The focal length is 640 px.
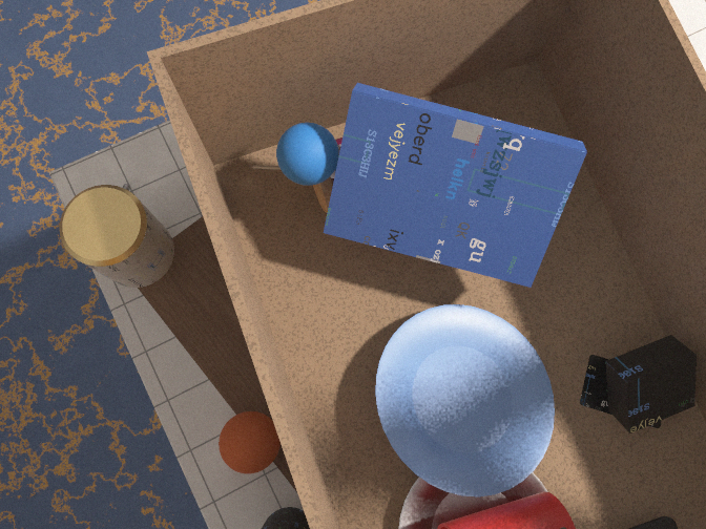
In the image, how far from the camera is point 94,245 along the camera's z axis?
22.10 inches

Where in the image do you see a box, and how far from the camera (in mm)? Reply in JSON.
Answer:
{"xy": [651, 383], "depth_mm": 594}

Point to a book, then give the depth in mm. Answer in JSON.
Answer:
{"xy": [450, 185], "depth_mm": 552}

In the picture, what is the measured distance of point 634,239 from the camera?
663 millimetres

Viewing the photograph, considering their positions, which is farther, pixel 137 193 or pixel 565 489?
pixel 137 193

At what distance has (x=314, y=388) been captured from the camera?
0.65m

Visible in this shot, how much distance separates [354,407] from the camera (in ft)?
2.11

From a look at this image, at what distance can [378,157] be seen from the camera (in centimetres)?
55.1

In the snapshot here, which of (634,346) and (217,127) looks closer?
(217,127)

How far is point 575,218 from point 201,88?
1.344 ft

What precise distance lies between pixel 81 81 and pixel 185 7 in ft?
0.96

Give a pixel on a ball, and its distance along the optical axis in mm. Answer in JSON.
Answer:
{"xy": [307, 153], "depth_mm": 562}

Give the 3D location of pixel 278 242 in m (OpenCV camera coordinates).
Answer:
(-0.077, -0.022, 0.677)

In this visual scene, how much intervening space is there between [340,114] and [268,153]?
0.09 m

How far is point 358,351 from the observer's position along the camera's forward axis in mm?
655

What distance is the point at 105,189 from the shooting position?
572 mm

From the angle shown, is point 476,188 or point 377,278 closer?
point 476,188

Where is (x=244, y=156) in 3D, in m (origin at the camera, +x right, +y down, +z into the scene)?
(-0.117, -0.116, 0.697)

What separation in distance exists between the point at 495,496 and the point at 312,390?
0.21 m

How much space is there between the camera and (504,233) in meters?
0.56
